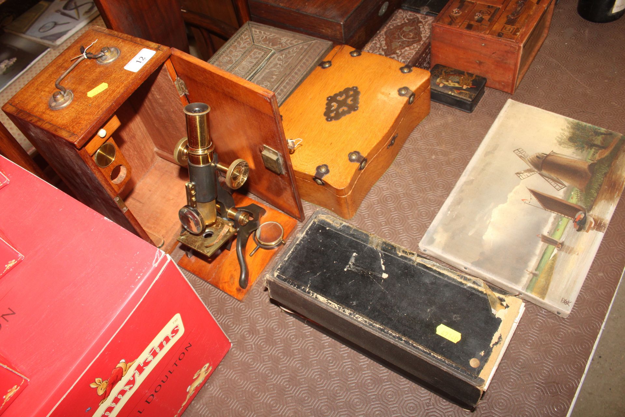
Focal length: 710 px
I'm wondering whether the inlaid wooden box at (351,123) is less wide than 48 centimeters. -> Yes
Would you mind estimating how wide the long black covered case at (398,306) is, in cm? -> It's about 12.6 centimeters across.
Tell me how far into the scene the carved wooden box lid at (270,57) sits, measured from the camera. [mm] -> 1098 millimeters, roughly.
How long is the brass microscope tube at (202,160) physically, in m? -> Maybe 0.150 meters.
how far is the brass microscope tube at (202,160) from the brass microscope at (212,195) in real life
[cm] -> Roughly 5.0 centimeters.
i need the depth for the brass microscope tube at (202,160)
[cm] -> Looks like 86.0 centimeters.
